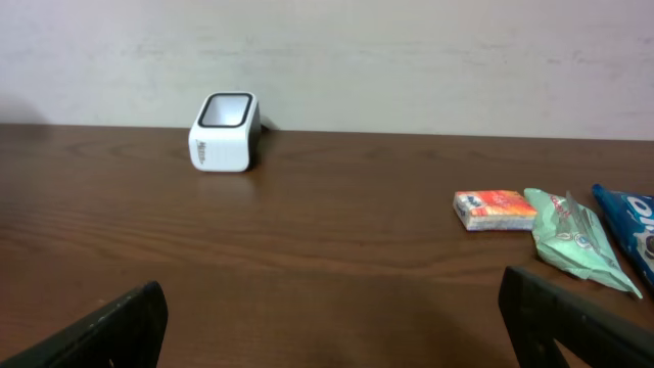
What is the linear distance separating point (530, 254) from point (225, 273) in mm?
311

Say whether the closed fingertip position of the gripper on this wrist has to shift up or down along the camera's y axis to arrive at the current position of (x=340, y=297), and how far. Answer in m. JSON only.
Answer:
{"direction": "down", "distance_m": 0.068}

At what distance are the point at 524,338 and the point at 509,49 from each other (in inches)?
21.38

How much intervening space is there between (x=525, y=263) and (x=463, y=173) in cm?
17.7

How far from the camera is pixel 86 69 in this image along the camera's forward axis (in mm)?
609

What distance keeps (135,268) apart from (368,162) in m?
0.337

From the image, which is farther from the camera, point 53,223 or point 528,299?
point 53,223

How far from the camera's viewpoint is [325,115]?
1.966 feet

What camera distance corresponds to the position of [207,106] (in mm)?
506

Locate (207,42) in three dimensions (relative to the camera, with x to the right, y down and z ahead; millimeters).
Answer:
(-196, -237, 557)

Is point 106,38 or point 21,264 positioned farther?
point 106,38

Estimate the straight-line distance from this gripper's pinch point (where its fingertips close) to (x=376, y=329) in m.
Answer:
0.199

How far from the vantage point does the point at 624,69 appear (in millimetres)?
507

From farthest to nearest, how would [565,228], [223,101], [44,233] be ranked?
[223,101], [44,233], [565,228]

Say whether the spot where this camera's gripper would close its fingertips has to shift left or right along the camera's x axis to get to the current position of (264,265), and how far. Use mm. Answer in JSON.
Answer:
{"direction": "left", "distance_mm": 60}

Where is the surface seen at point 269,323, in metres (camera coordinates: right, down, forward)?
(-0.046, 0.117, 0.276)

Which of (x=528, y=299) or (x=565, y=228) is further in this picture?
(x=565, y=228)

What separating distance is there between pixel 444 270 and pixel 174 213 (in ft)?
1.045

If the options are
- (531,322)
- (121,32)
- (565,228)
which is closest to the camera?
(531,322)

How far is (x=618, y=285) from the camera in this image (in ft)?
0.960

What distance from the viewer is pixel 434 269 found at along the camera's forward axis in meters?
0.324

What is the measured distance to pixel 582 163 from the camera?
0.500 meters

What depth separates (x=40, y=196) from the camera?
44.4 cm

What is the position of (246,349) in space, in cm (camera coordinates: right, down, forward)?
(-6.0, 12.9, 25.6)

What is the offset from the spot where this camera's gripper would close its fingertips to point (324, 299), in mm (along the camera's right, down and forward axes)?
(1, 69, 201)

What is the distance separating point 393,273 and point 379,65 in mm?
358

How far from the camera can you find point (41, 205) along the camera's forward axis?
42.7cm
